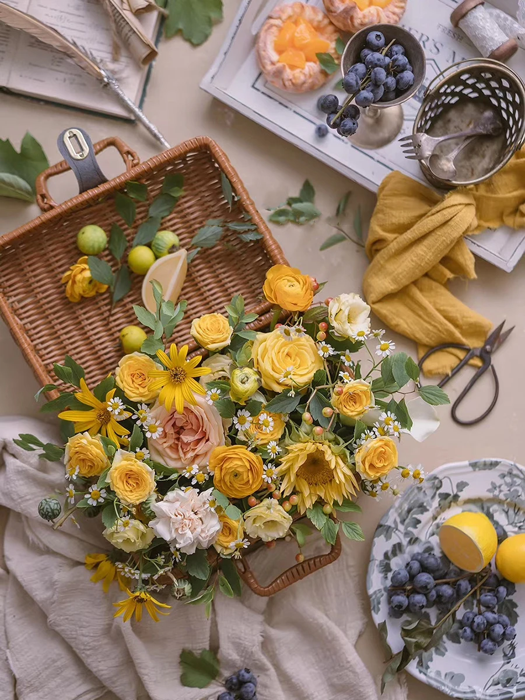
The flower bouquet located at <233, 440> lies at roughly 102.9 cm from the camera.
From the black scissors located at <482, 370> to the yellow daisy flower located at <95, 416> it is 49.3 cm.
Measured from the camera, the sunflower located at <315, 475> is 98.6 cm away.
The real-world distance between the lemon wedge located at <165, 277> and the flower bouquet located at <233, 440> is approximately 22.1 cm.
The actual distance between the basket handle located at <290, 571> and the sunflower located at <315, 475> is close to 17.1 cm.
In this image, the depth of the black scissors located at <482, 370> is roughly 122.8 cm.
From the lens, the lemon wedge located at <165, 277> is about 114.1 cm away.
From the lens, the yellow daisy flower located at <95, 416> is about 99.2 cm away.
